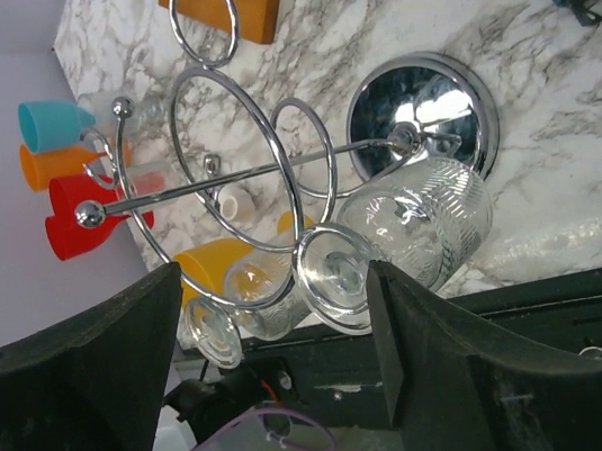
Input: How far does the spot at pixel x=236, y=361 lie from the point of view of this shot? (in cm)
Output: 30.2 cm
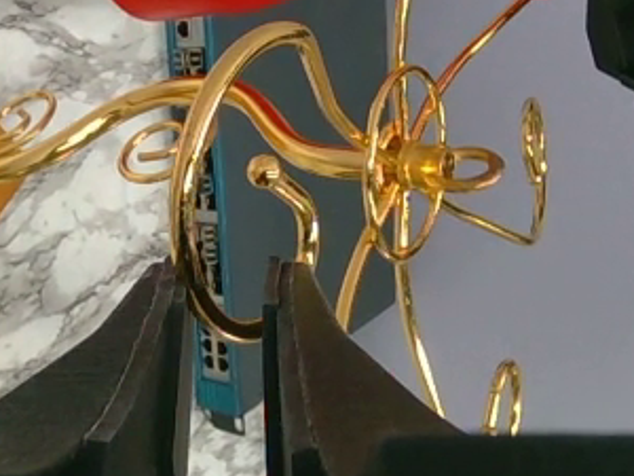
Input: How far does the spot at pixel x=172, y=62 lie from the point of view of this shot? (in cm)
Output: 61.7 cm
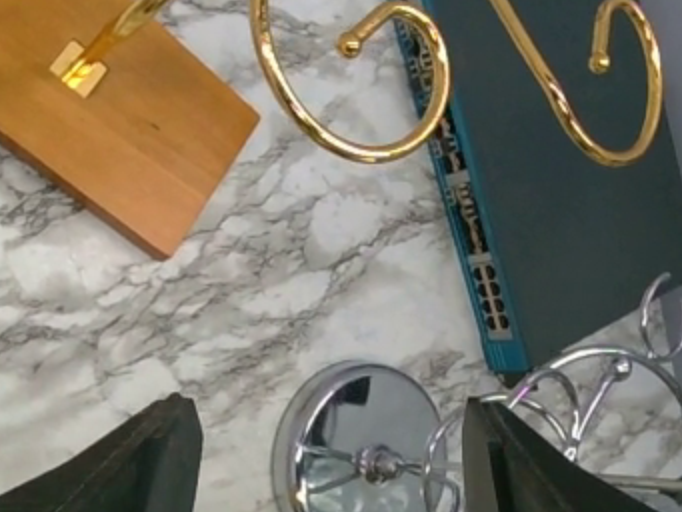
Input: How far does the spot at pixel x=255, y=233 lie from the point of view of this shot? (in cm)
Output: 54.7 cm
